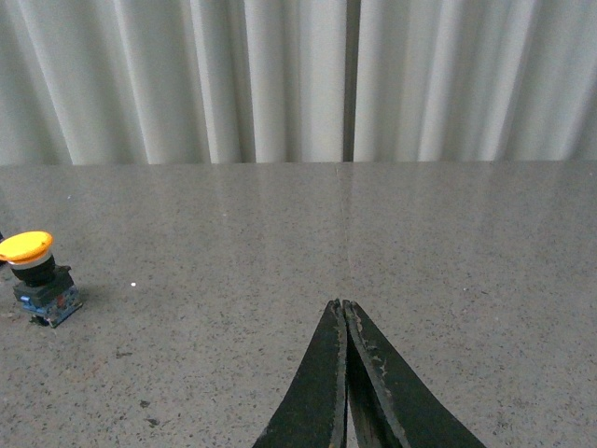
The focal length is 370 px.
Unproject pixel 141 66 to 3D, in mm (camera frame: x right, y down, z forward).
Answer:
(-261, -268, 610)

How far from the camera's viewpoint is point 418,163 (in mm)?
670

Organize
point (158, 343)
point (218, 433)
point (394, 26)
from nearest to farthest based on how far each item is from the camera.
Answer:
1. point (218, 433)
2. point (158, 343)
3. point (394, 26)

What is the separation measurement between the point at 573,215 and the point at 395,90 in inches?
13.22

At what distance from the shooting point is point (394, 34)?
0.591m

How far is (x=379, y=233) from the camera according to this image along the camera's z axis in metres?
0.459

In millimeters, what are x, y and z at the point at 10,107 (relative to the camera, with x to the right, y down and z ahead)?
(-525, -220, 671)

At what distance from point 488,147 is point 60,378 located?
0.712 meters

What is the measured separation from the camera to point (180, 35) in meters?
0.623

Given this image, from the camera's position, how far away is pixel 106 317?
13.16 inches

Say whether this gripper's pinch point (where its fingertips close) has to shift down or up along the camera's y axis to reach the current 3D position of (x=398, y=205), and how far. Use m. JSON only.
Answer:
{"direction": "up", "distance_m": 0.054}

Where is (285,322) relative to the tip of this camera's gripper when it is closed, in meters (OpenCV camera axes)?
(-0.019, 0.060, 0.226)

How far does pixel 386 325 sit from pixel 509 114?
1.695 feet

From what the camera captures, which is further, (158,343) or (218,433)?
(158,343)

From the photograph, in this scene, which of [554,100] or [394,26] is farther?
[554,100]

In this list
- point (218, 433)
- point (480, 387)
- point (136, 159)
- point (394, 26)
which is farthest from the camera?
point (136, 159)

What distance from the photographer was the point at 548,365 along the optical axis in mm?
282

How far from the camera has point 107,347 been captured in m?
0.304

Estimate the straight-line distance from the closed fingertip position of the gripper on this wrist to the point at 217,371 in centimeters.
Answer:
21.3

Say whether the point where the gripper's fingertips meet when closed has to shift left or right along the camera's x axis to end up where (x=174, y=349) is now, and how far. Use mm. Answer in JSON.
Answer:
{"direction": "left", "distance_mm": 109}

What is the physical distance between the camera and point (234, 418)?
24.9 centimetres

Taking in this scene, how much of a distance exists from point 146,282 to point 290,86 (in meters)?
0.434

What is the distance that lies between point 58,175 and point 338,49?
0.521 meters

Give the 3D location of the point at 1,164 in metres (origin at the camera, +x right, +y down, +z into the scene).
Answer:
(-0.565, -0.121, 0.698)

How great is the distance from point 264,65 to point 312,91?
9.2cm

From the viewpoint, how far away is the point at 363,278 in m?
0.380

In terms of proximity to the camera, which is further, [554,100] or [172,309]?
[554,100]
